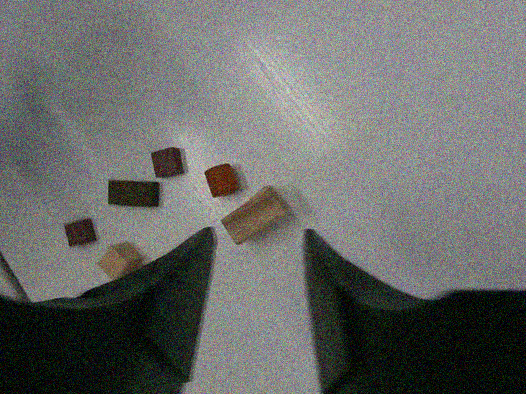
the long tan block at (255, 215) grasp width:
33 millimetres
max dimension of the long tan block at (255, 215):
63 millimetres
